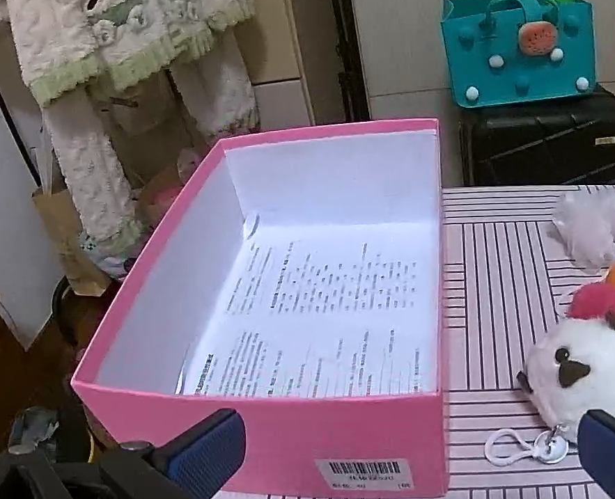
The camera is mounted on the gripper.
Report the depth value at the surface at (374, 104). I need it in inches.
46.5

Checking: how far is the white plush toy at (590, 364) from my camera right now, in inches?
9.8

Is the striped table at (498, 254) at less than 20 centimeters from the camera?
No.

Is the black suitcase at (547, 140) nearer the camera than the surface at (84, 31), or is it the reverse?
surface at (84, 31)

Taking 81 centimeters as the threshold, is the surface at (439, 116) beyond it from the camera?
Yes.

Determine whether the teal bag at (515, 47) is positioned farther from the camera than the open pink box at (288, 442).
Yes.

